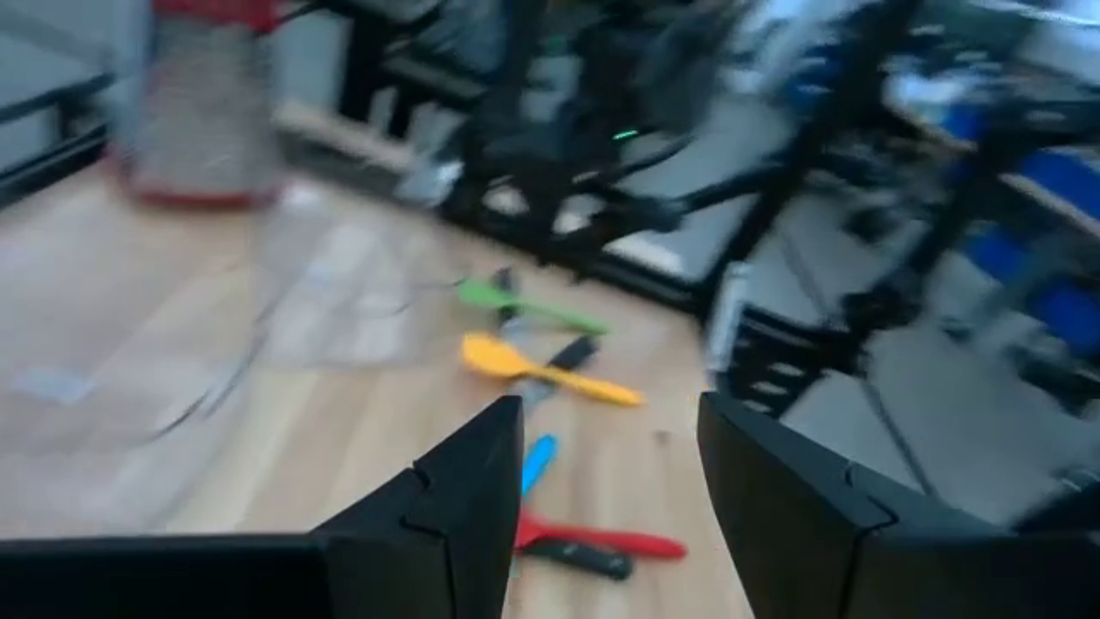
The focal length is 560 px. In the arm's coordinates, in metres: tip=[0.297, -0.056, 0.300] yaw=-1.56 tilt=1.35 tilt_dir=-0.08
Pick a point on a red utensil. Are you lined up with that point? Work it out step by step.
Red utensil: pixel (655, 547)
Where the gripper would land if it went straight down: below the image
Error right in the image ≈ 0.199 m
Error up in the image ≈ 0.196 m
Image right, in the arm's axes = (cos(yaw), sin(yaw)) = (cos(-1.56), sin(-1.56)) = (0.011, -1.000)
Image up, in the arm's axes = (-sin(yaw), cos(yaw)) = (1.000, 0.011)
Move = error right * image right + error up * image up = 0.199 * (0.011, -1.000) + 0.196 * (1.000, 0.011) = (0.198, -0.197) m
New position = tip + move = (0.297, -0.056) + (0.198, -0.197) = (0.495, -0.253) m
Distance to move = sqrt(0.198^2 + (-0.197)^2) = 0.279 m
Lined up (within 0.02 m)? 0.279 >= 0.02, so no
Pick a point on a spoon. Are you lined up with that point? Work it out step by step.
Spoon: pixel (490, 355)
Where the gripper would land if it went straight down: below the image
Error right in the image ≈ 0.033 m
Error up in the image ≈ 0.351 m
Image right, in the arm's axes = (cos(yaw), sin(yaw)) = (cos(-1.56), sin(-1.56)) = (0.011, -1.000)
Image up, in the arm's axes = (-sin(yaw), cos(yaw)) = (1.000, 0.011)
Move = error right * image right + error up * image up = 0.033 * (0.011, -1.000) + 0.351 * (1.000, 0.011) = (0.351, -0.029) m
New position = tip + move = (0.297, -0.056) + (0.351, -0.029) = (0.648, -0.085) m
Distance to move = sqrt(0.351^2 + (-0.029)^2) = 0.352 m
Lined up (within 0.02 m)? 0.352 >= 0.02, so no
